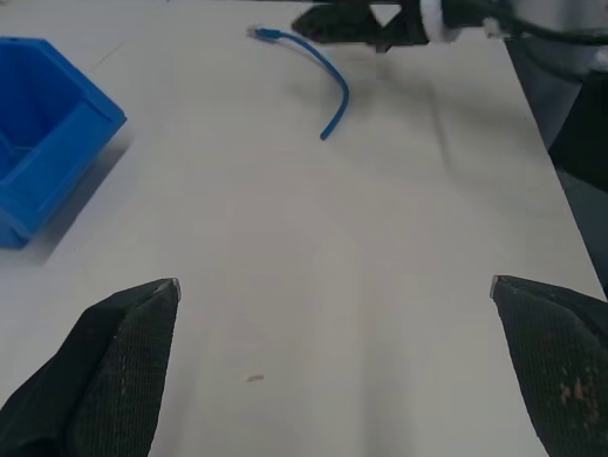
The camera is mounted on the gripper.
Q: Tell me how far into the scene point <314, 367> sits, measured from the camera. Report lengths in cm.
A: 21
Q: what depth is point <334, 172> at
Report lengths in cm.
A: 32
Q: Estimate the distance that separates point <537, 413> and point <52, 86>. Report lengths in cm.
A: 33
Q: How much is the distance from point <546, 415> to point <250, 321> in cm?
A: 16
